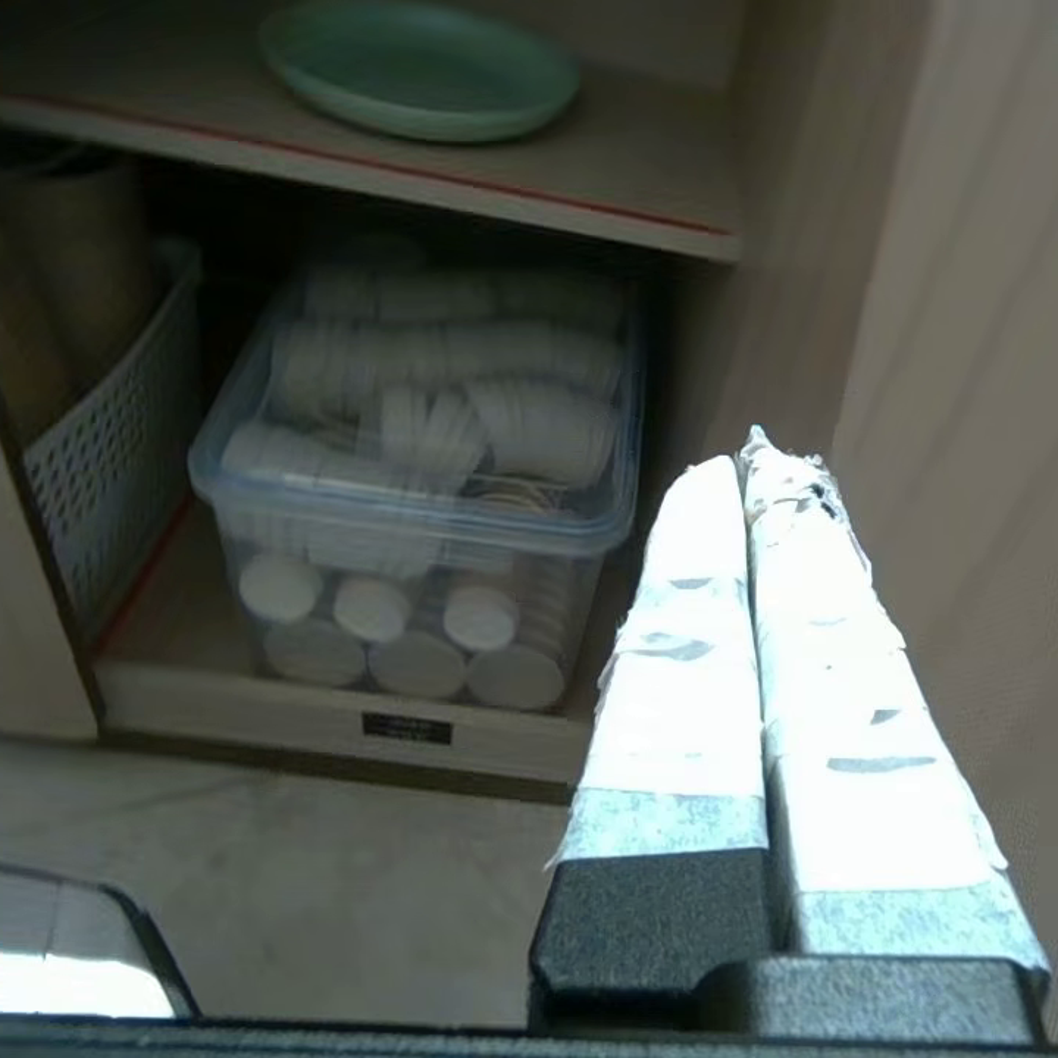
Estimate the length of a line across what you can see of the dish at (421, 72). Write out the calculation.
Actual span ≈ 19.5 cm
Opposite edges: (259, 45), (575, 98)
Apparent span = sqrt((575 - 259)^2 + (98 - 45)^2) = 320 px
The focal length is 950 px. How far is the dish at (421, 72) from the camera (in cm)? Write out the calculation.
Depth = focal length * actual span / apparent span = 950 * 19.5 / 320 = 57.9 cm
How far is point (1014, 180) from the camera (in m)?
0.251
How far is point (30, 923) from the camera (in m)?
0.445
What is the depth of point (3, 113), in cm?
51.9
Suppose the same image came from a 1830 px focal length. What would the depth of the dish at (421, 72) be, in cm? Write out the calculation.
Depth = focal length * actual span / apparent span = 1830 * 19.5 / 320 = 111.5 cm
